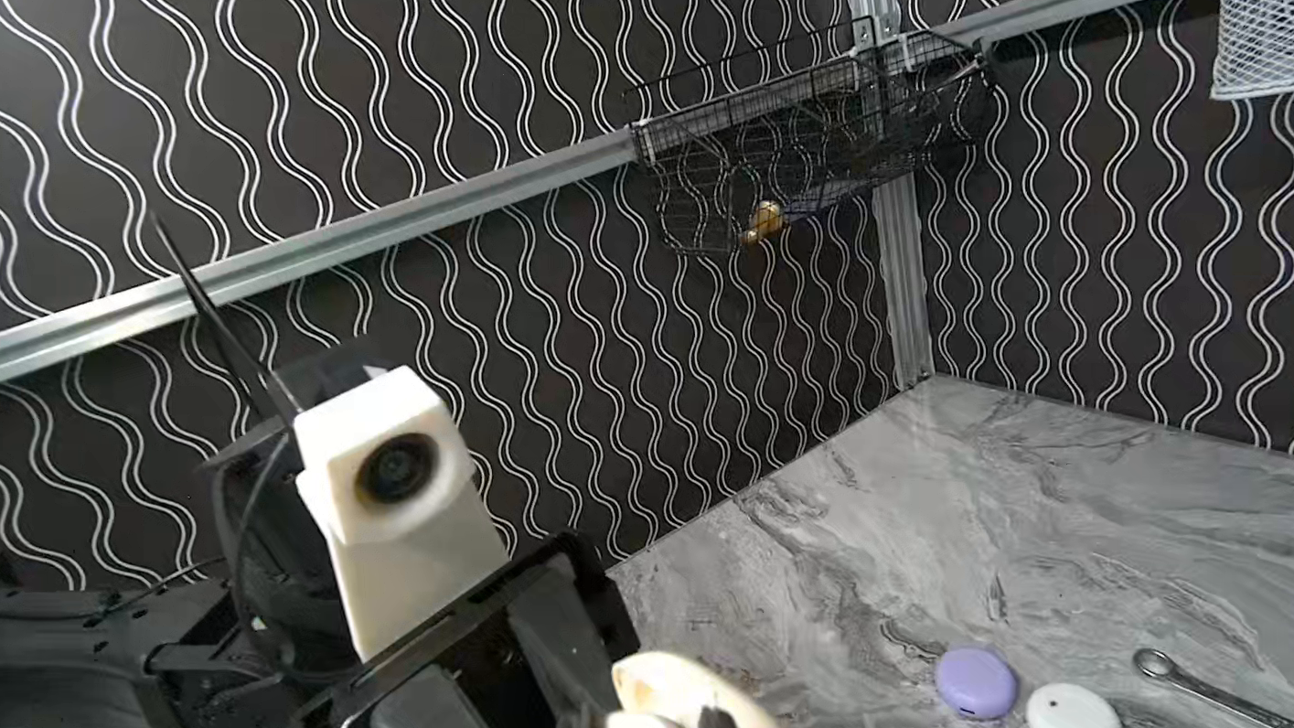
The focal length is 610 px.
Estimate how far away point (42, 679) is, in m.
0.284
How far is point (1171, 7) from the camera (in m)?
0.529
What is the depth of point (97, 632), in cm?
29.5
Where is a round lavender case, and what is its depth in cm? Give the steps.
Location: (978, 682)
Edges: (952, 706), (1000, 658)
Size in the image = √((1000 - 952)² + (706 - 658)²) = 68 px
Real size ≈ 4.6 cm
Depth = focal length × real size / size in the image = 610 × 4.6 / 68 = 41.3 cm
